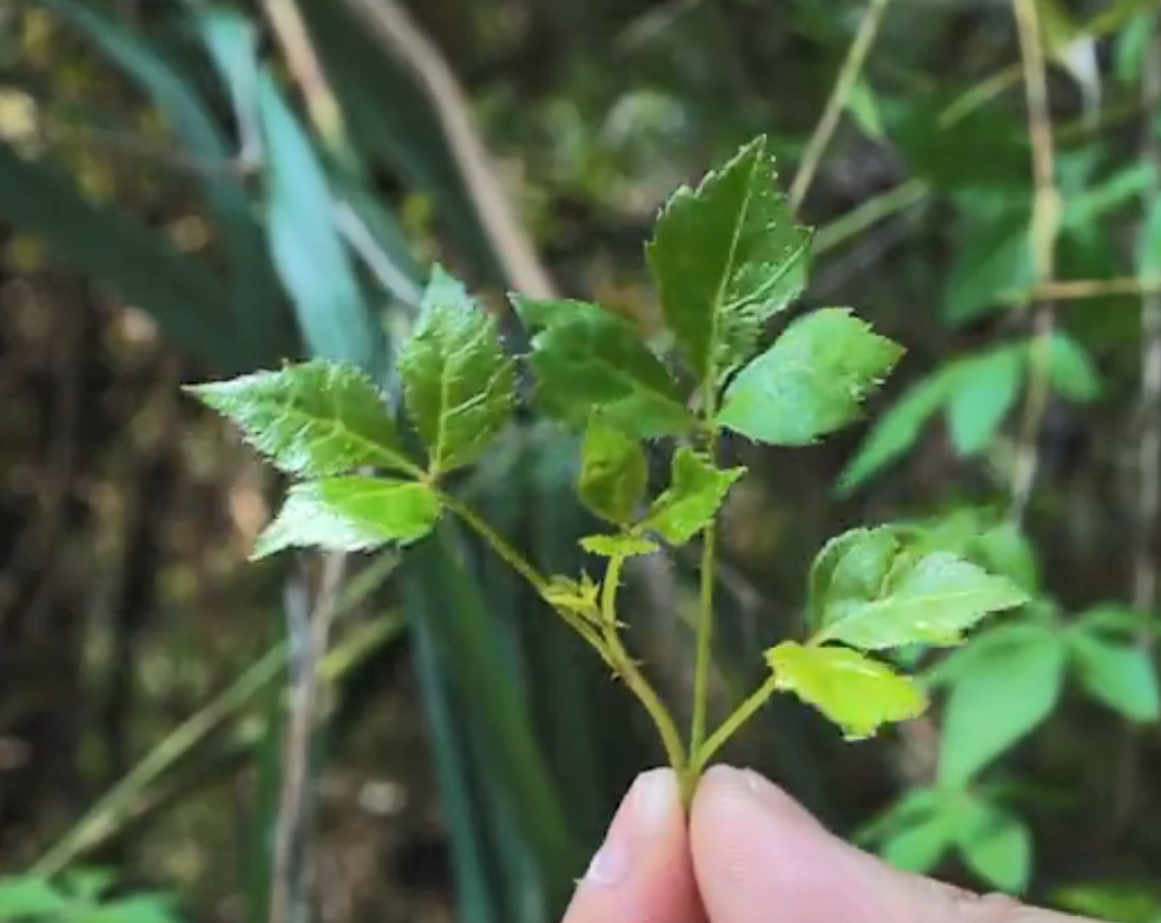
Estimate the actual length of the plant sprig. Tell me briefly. It's about 99 millimetres long.
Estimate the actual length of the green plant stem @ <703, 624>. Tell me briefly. It's about 38 millimetres long.
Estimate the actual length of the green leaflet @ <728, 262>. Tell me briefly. It's about 29 millimetres long.
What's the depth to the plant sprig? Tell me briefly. The plant sprig sits about 327 millimetres away.
